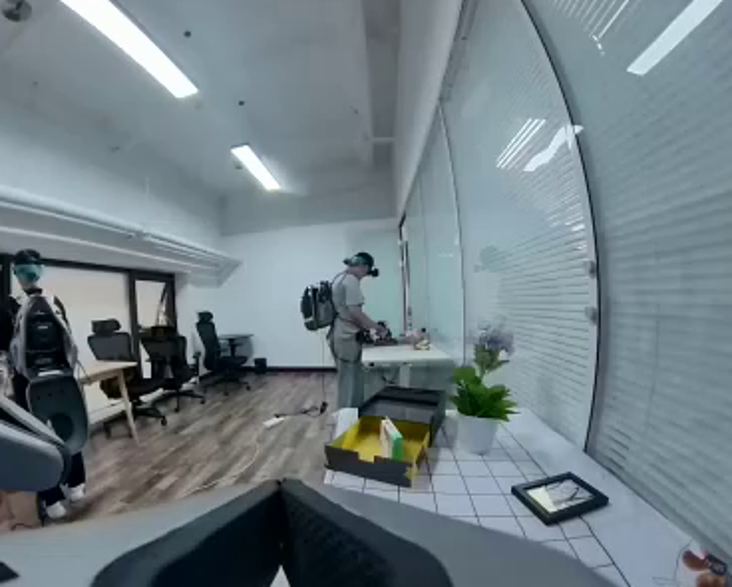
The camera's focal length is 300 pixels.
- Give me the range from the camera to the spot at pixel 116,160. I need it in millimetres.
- Approximately 2531 mm.
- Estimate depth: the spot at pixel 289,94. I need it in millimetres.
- 2943 mm from the camera.
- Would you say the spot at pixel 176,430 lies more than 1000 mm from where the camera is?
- yes
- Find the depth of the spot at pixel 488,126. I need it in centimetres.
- Its depth is about 123.3 cm.
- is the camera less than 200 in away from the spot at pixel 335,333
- yes
